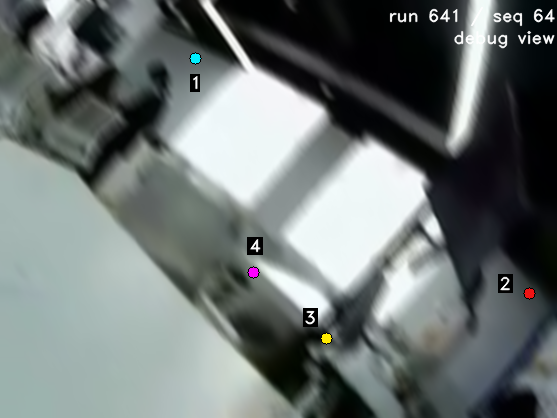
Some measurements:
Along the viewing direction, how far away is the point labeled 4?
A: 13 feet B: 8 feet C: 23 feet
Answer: B
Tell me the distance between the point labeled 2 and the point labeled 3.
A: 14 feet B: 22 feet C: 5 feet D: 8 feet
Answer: A
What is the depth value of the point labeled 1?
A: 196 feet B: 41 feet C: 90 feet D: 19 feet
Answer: D
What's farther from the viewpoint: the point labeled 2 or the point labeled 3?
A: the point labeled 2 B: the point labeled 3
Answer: A
